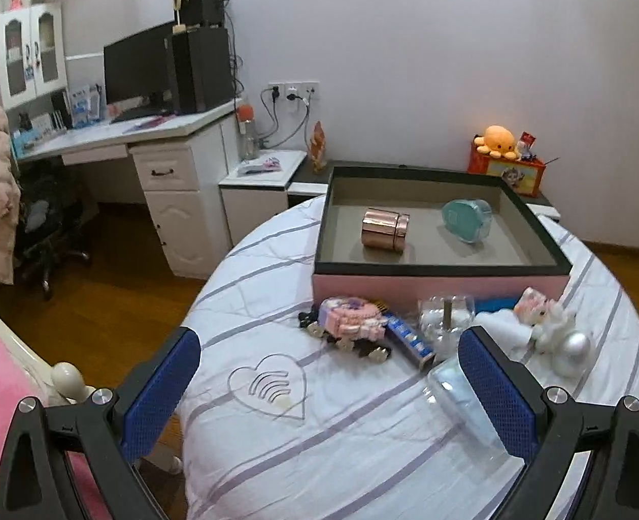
Q1. Work out whether the point at x=283, y=479 or the point at x=418, y=78 is the more distant one.
A1. point at x=418, y=78

Q2. Could you estimate how far the point at x=278, y=194 is from the camera? Measure in cm. A rough figure will do.
A2. 123

Q3. Give the depth of the point at x=115, y=319 relative to the camera. Measure in cm. A rough figure will do.
A3. 122

